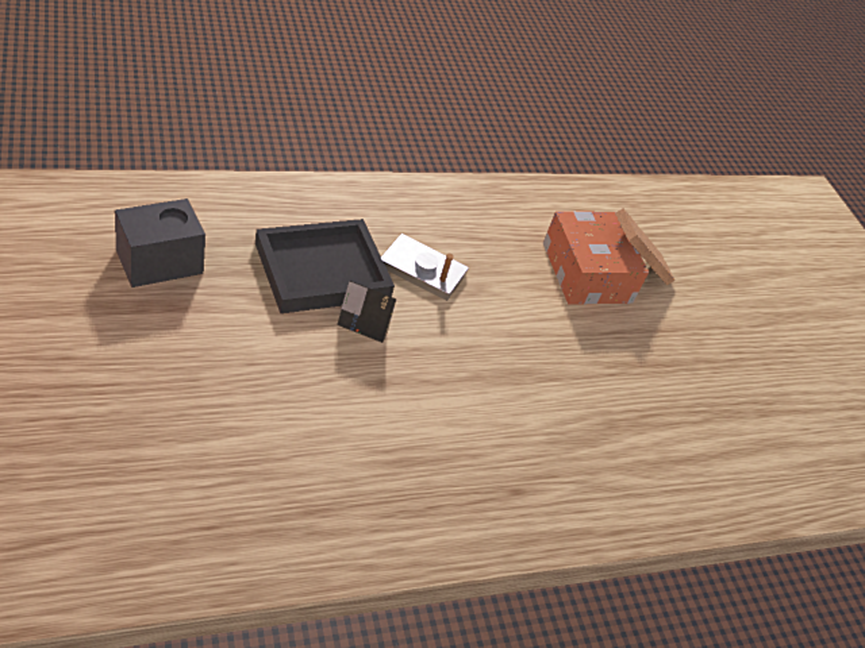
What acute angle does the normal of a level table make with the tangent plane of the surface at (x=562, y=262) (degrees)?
Around 0°.
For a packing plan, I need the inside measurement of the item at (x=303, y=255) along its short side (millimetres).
Around 83 millimetres.
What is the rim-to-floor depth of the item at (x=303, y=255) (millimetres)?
Around 12 millimetres.
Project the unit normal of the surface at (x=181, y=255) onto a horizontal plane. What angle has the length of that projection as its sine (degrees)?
Around 90°.
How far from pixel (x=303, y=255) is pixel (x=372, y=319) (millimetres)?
Around 113 millimetres.
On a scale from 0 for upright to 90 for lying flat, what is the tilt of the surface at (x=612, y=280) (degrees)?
Around 1°.
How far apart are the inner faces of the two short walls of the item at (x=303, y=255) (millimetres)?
Around 99 millimetres.
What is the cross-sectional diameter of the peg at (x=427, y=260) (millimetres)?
Around 24 millimetres.
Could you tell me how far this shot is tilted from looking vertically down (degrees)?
Around 44°.
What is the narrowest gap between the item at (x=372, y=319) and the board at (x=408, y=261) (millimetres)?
Around 78 millimetres.
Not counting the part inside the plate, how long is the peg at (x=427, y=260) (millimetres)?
Around 8 millimetres.
